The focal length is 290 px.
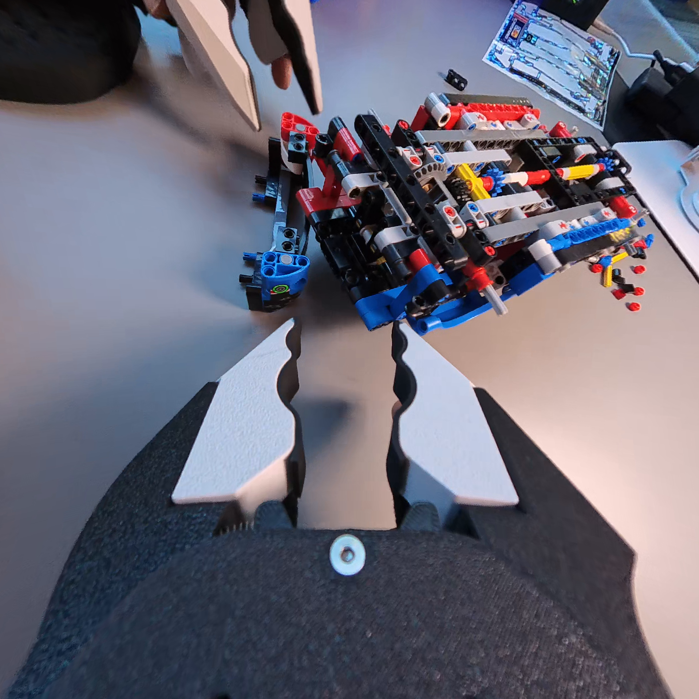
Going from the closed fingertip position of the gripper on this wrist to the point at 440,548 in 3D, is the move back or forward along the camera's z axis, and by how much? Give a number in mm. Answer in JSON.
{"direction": "back", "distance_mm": 102}

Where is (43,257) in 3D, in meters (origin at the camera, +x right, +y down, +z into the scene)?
(-0.167, -0.050, 0.160)

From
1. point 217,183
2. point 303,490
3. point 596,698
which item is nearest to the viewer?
point 596,698

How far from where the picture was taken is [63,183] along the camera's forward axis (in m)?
0.18

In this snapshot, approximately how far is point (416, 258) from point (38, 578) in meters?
0.20

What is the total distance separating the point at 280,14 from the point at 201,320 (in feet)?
0.61

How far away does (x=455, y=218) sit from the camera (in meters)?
0.13

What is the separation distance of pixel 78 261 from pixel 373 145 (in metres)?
0.17

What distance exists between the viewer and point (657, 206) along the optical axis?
304mm

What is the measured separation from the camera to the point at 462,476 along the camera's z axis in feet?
0.22

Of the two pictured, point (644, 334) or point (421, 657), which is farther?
point (644, 334)

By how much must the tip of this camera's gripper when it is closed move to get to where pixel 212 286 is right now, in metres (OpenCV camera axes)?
(-0.082, -0.023, 0.023)

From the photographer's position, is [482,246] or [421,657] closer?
[421,657]

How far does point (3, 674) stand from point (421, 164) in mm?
264

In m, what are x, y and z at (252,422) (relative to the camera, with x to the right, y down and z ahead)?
(-0.026, 0.020, 0.079)

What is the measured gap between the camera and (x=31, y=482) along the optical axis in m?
0.13

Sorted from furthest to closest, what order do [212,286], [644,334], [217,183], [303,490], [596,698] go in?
1. [644,334]
2. [217,183]
3. [212,286]
4. [303,490]
5. [596,698]

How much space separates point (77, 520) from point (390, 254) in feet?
0.58

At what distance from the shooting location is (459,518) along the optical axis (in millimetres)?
64

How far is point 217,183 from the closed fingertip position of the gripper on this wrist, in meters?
0.14

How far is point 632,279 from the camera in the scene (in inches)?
10.30

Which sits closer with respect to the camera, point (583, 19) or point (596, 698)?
point (596, 698)

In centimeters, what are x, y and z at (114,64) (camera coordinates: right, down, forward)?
(-15.9, -19.3, 19.9)

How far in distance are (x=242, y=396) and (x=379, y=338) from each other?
115 millimetres

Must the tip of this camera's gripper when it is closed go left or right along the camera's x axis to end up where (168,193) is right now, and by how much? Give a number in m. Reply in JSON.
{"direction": "left", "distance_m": 0.118}

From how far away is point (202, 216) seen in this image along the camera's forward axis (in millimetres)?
190

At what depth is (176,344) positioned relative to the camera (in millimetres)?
161
